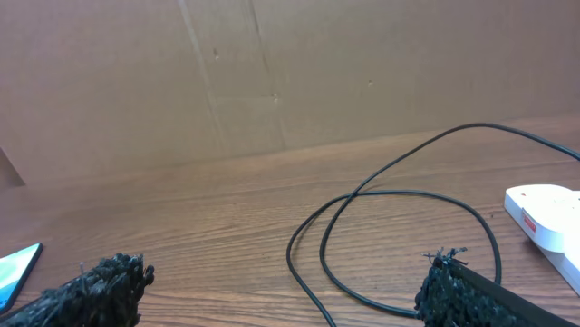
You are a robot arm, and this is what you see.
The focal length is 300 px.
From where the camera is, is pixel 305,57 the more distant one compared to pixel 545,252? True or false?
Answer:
true
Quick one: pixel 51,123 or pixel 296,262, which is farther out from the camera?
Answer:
Pixel 51,123 is the more distant one.
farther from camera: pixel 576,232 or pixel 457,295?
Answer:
Probably pixel 576,232.
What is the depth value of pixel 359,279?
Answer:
It's 305 mm away.
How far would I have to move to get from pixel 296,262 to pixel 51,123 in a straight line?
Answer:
They're about 771 mm apart.
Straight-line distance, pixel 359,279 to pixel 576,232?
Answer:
187 mm or so.
